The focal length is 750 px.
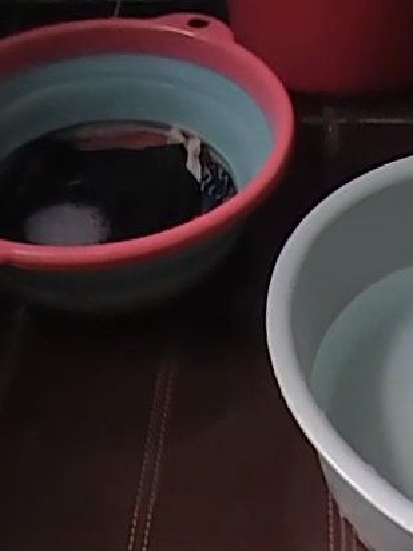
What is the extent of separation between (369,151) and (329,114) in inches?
2.92

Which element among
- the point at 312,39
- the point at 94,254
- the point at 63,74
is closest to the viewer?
the point at 94,254

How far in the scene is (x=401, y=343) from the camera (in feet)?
2.063

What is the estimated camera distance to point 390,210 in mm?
626

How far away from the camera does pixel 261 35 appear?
1144mm

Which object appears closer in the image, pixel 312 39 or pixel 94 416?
pixel 94 416

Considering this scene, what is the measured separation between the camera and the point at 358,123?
928mm

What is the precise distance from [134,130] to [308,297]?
31.0cm

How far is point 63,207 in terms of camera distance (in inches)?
30.23

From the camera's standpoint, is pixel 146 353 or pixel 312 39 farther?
pixel 312 39

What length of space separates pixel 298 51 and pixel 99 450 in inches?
27.72

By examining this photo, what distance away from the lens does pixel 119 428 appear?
2.445 ft

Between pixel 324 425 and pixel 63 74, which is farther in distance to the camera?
pixel 63 74

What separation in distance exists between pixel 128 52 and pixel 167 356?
0.337 meters

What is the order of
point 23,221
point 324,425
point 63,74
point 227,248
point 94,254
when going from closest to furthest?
point 324,425 < point 94,254 < point 227,248 < point 23,221 < point 63,74

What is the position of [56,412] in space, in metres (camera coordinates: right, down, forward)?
(-0.148, 0.135, 0.725)

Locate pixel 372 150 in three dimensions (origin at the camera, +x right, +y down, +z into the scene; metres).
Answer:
(0.196, -0.145, 0.915)

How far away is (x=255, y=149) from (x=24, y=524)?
44.2 centimetres

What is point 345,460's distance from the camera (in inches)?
16.87

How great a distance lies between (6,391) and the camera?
0.705 m

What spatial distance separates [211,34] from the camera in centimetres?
79.9

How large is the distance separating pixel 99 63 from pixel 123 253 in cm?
33.3

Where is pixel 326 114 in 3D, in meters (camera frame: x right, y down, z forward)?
(0.146, -0.193, 0.948)
